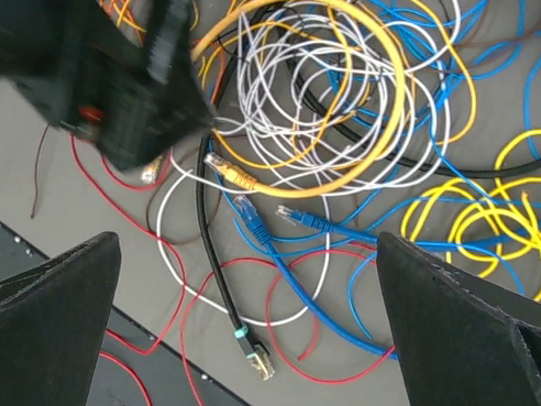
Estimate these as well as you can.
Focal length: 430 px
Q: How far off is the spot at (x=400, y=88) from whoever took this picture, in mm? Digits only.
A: 296
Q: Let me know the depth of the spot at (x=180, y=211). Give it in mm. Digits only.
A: 351
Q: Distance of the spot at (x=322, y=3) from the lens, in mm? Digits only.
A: 307
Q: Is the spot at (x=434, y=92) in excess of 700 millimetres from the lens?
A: no
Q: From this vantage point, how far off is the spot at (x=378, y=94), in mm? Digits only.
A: 318
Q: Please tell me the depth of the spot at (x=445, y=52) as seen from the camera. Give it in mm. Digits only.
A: 312
